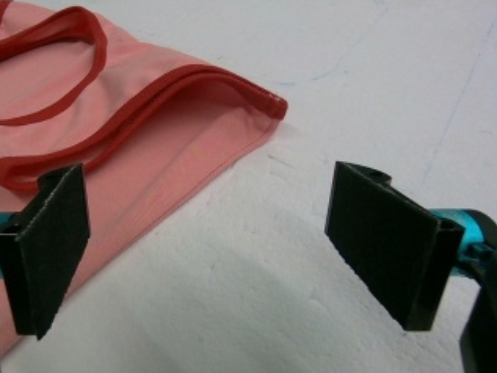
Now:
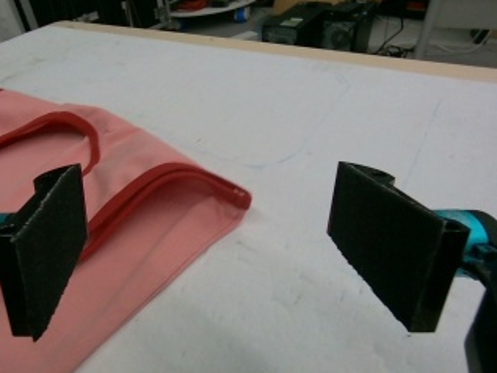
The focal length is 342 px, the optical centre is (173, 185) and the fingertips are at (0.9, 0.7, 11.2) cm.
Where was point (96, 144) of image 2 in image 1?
[105, 49]
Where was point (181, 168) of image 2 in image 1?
[208, 68]
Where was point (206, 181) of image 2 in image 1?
[235, 84]
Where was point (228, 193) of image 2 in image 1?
[261, 99]
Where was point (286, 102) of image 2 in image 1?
[316, 22]
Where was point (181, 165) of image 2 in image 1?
[208, 65]
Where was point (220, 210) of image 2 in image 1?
[250, 123]
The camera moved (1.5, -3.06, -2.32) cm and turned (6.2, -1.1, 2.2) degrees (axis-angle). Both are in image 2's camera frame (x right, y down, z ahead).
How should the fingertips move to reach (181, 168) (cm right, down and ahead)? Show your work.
Same point in image 1: (208, 68)
Lens distortion: small
Without the rotation = (208, 68) rotated by (-6.2, 1.1, -2.2) degrees = (210, 106)
Shift in y = 106 - 168 = -62 px
Pixels from centre = 106 - 185 = -79 px
Depth = (focal length · move down - pixels from centre · move ahead) / shift = (342 · (-3.06) - (-79) · (-2.32)) / (-62) = (-1046.52 - 183.28) / (-62) = -1229.8 / (-62) = 19.8 cm
Right of the camera = (x - centre x) · depth / focal length = (181 - 173) · 19.8 / 342 = 0.5 cm
Down from the camera = (y - centre y) · depth / focal length = (168 - 185) · 19.8 / 342 = -1.0 cm
From the fingertips = (right, down, depth) - fingertips = (0.5, -1.0, 19.8) - (0.9, 0.7, 11.2) = (-0.4, -1.7, 8.6) cm
Between the fingers? no
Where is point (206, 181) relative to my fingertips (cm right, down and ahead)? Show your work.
Same point in image 1: (235, 84)
Lens distortion: small
Without the rotation = (235, 84) rotated by (-6.2, 1.1, -2.2) degrees = (237, 120)
Shift in y = 120 - 181 = -61 px
Pixels from centre = 120 - 185 = -65 px
Depth = (focal length · move down - pixels from centre · move ahead) / shift = (342 · (-3.06) - (-65) · (-2.32)) / (-61) = (-1046.52 - 150.8) / (-61) = -1197.32 / (-61) = 19.6 cm
Right of the camera = (x - centre x) · depth / focal length = (206 - 173) · 19.6 / 342 = 1.9 cm
Down from the camera = (y - centre y) · depth / focal length = (181 - 185) · 19.6 / 342 = -0.2 cm
From the fingertips = (right, down, depth) - fingertips = (1.9, -0.2, 19.6) - (0.9, 0.7, 11.2) = (1.0, -0.9, 8.4) cm
Between the fingers? no
